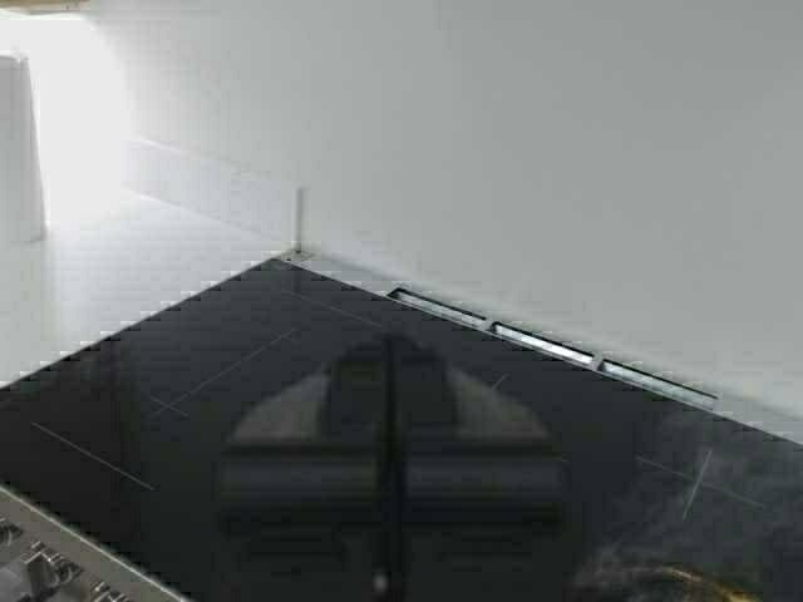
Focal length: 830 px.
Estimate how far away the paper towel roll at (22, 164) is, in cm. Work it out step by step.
Real size ≈ 24.1 cm
Endpoints: (22, 57), (22, 241)
Size in the image = 241 - 57 = 184 px
Depth = focal length · real size / size in the image = 830 · 24.1 / 184 = 108.7 cm
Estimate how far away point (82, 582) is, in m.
0.758
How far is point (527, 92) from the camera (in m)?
0.951
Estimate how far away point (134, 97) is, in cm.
124.3
